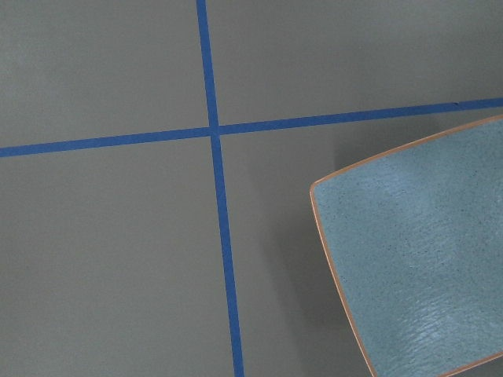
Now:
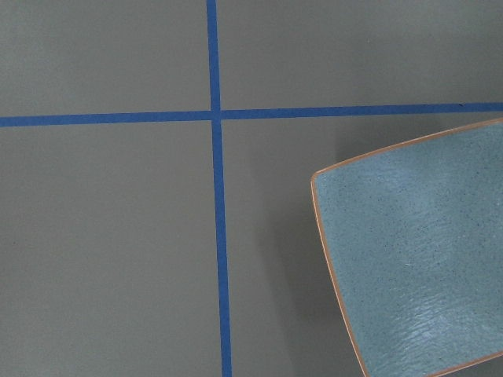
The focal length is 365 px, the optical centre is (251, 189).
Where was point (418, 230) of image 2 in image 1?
[420, 232]
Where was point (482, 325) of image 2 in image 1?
[491, 323]
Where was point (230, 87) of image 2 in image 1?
[226, 102]
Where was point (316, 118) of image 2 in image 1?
[313, 127]
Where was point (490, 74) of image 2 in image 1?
[483, 70]
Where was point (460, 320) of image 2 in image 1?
[468, 319]
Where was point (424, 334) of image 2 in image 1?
[432, 335]
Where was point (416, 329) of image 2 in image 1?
[424, 330]
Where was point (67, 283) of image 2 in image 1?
[81, 303]
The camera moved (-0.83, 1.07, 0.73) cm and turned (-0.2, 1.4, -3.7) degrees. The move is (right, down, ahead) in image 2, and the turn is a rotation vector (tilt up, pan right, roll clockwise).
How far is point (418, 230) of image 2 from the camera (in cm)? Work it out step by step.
Same point in image 1: (420, 232)
Lens distortion: small
Without the rotation = (420, 232) rotated by (0.2, -1.4, 3.7) degrees = (406, 241)
Disparity in x = 406 - 418 = -12 px
Pixels from centre = 406 - 251 = 155 px
Depth = (focal length * move right - pixels from centre * move ahead) / disparity = (365 * (-0.83) - 155 * 0.73) / (-12) = (-302.95 - 113.15) / (-12) = -416.1 / (-12) = 34.7 cm
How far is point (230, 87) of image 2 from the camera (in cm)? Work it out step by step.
Same point in image 1: (226, 102)
Lens distortion: small
Without the rotation = (226, 102) rotated by (0.2, -1.4, 3.7) degrees = (223, 99)
Disparity in y = 99 - 87 = 12 px
Pixels from centre = 99 - 189 = -90 px
Depth = (focal length * move down - pixels from centre * move ahead) / disparity = (365 * 1.07 - (-90) * 0.73) / 12 = (390.55 - (-65.7)) / 12 = 456.25 / 12 = 38.0 cm
